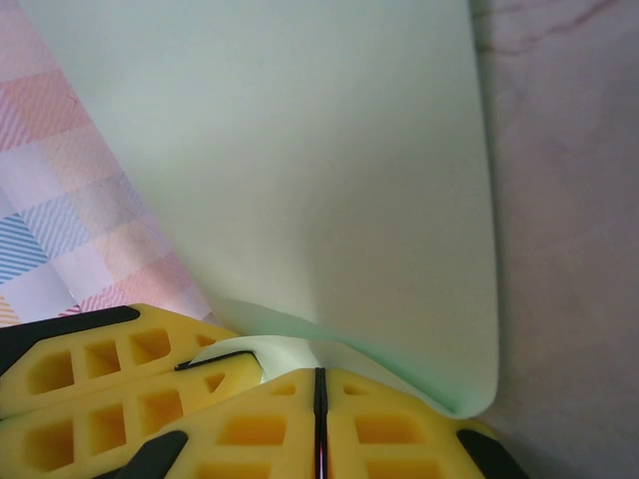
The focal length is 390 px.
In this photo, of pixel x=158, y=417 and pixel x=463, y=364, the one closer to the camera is pixel x=463, y=364.
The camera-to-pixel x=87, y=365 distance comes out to 10.4 cm.
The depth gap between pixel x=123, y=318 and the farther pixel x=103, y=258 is 12.9 cm.
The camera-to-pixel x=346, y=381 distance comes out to 8.1 cm.
